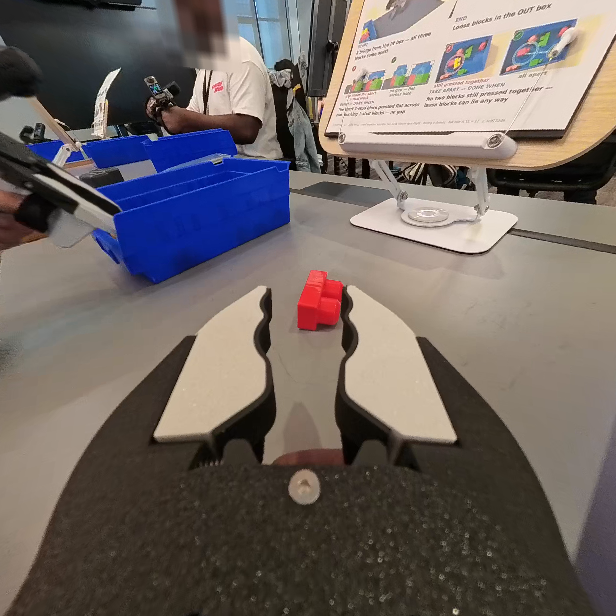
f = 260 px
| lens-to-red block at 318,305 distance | 24 cm |
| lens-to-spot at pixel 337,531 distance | 4 cm |
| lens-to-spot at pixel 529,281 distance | 28 cm |
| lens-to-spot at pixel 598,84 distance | 21 cm |
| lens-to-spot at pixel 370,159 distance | 39 cm |
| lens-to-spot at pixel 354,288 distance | 12 cm |
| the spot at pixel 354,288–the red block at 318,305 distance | 12 cm |
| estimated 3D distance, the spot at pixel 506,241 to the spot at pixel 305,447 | 38 cm |
